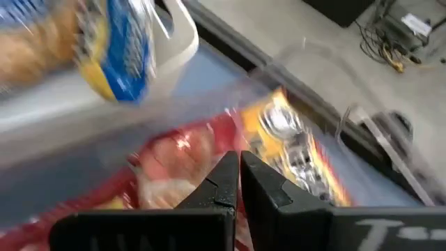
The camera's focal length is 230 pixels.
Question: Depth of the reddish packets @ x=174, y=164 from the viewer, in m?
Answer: About 0.114 metres from the camera.

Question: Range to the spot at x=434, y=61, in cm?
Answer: Somewhere near 235.0 centimetres.

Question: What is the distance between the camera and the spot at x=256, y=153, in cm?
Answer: Estimated at 12.0 centimetres.

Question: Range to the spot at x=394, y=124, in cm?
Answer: The spot at x=394, y=124 sits about 25.6 centimetres away.

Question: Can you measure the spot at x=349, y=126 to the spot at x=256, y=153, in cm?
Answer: About 18.0 centimetres, straight-line.

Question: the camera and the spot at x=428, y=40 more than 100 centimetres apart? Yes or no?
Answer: Yes.

